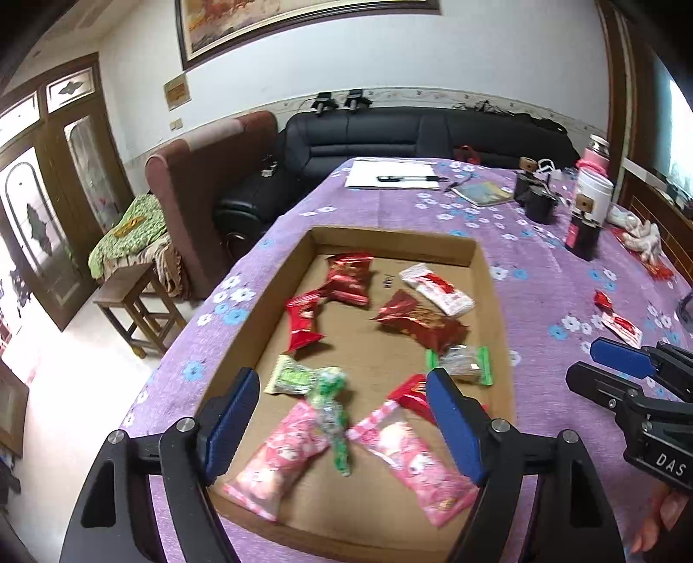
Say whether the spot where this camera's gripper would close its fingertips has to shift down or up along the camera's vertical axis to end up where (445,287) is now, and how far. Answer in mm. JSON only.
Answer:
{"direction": "up", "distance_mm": 46}

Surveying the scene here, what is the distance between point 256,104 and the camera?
57.63 inches

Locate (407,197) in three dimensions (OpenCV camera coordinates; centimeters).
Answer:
(11.8, -18.5, 45.0)

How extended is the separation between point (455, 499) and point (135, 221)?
2479 mm

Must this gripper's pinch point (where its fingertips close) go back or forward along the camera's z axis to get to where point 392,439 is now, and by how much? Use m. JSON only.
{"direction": "forward", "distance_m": 0.019}

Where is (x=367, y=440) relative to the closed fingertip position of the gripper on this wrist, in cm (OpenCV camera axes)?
(1.6, 5.7, 2.4)

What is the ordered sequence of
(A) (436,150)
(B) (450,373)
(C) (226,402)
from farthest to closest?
1. (A) (436,150)
2. (B) (450,373)
3. (C) (226,402)

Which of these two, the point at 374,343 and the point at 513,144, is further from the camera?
the point at 513,144

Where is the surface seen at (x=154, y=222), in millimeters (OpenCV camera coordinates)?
(-1369, -552, 1526)

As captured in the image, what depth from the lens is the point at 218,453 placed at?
6.3 cm

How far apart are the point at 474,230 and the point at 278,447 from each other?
1.215ft

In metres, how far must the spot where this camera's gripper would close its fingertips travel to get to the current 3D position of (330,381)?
0.06

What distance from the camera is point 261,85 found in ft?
4.45

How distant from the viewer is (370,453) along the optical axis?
16.0 cm

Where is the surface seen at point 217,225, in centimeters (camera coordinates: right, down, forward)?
(-66.3, -38.8, 126.1)

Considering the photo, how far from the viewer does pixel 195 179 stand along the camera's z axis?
102.9 centimetres

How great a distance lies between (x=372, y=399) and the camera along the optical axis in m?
0.19

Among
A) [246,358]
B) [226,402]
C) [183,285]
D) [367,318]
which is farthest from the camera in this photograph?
[183,285]

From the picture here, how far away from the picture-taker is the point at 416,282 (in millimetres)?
264

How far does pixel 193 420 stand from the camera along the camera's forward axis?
0.221 ft

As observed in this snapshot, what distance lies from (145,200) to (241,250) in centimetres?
149.9

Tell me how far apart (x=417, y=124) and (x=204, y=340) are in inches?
57.31

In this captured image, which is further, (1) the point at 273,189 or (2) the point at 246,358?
(1) the point at 273,189

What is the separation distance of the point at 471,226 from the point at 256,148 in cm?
147.9

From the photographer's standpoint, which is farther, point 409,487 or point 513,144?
point 513,144

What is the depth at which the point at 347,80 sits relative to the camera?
4.099 feet

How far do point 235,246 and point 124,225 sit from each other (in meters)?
1.38
